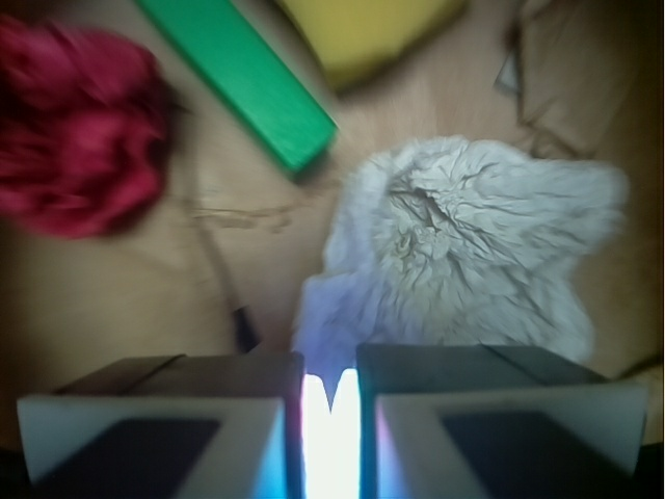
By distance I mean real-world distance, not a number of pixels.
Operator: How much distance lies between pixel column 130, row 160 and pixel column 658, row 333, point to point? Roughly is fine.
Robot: 0.18 m
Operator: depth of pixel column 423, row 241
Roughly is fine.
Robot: 0.10 m
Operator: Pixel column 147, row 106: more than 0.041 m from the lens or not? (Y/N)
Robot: Y
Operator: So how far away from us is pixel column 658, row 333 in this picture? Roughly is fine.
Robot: 0.11 m
